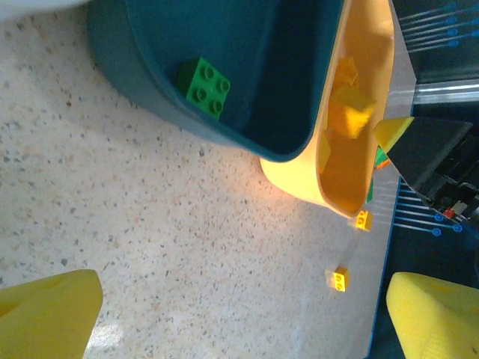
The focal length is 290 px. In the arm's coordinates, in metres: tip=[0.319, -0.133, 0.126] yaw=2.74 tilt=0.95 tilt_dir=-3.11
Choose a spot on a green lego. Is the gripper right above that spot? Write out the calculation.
Green lego: pixel (205, 87)
Spot straight below the gripper: (86, 222)
Offset right in the picture ≈ 0.070 m
Offset up in the picture ≈ 0.081 m
Picture right, in the arm's axes = (cos(yaw), sin(yaw)) = (cos(2.74), sin(2.74)) = (-0.920, 0.391)
Picture up, in the arm's axes = (-sin(yaw), cos(yaw)) = (-0.391, -0.920)
Move = offset right × picture right + offset up × picture up = 0.070 × (-0.920, 0.391) + 0.081 × (-0.391, -0.920) = (-0.096, -0.047) m
New position = tip + move = (0.319, -0.133) + (-0.096, -0.047) = (0.223, -0.180) m
Length of the move = √((-0.096)² + (-0.047)²) = 0.107 m
Lined up (within 0.02 m)? 0.107 ≥ 0.02, so no
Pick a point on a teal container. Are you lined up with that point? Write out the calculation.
Teal container: pixel (270, 46)
Spot straight below the gripper: (86, 222)
Offset right in the picture ≈ 0.159 m
Offset up in the picture ≈ 0.130 m
Picture right, in the arm's axes = (cos(yaw), sin(yaw)) = (cos(2.74), sin(2.74)) = (-0.920, 0.391)
Picture up, in the arm's axes = (-sin(yaw), cos(yaw)) = (-0.391, -0.920)
Move = offset right × picture right + offset up × picture up = 0.159 × (-0.920, 0.391) + 0.130 × (-0.391, -0.920) = (-0.197, -0.057) m
New position = tip + move = (0.319, -0.133) + (-0.197, -0.057) = (0.122, -0.190) m
Length of the move = √((-0.197)² + (-0.057)²) = 0.205 m
Lined up (within 0.02 m)? 0.205 ≥ 0.02, so no
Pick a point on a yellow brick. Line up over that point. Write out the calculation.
Yellow brick: pixel (341, 273)
Spot straight below the gripper: (86, 222)
Offset right in the picture ≈ 0.370 m
Offset up in the picture ≈ -0.161 m
Picture right, in the arm's axes = (cos(yaw), sin(yaw)) = (cos(2.74), sin(2.74)) = (-0.920, 0.391)
Picture up, in the arm's axes = (-sin(yaw), cos(yaw)) = (-0.391, -0.920)
Move = offset right × picture right + offset up × picture up = 0.370 × (-0.920, 0.391) + (-0.161) × (-0.391, -0.920) = (-0.277, 0.293) m
New position = tip + move = (0.319, -0.133) + (-0.277, 0.293) = (0.042, 0.160) m
Length of the move = √((-0.277)² + 0.293²) = 0.403 m
Lined up already (within 0.02 m)? 0.403 ≥ 0.02, so no
